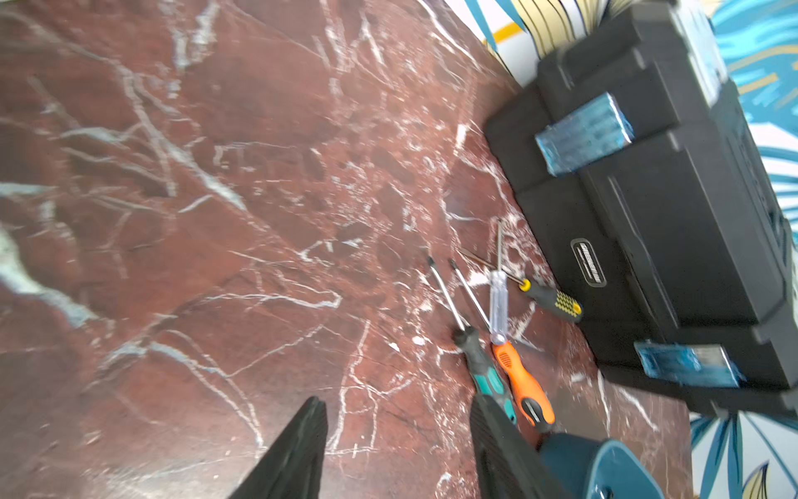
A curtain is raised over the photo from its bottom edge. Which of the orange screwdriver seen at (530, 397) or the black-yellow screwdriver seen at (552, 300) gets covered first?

the orange screwdriver

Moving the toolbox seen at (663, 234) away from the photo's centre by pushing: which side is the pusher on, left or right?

left

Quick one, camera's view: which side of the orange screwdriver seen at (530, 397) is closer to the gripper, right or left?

left

